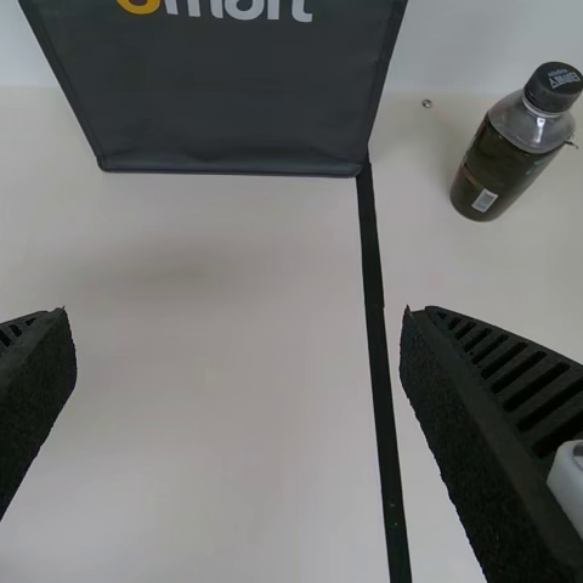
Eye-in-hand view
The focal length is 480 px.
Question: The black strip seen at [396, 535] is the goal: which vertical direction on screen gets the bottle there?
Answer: down

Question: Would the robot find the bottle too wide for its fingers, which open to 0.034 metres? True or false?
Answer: true

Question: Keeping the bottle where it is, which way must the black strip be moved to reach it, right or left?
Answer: right

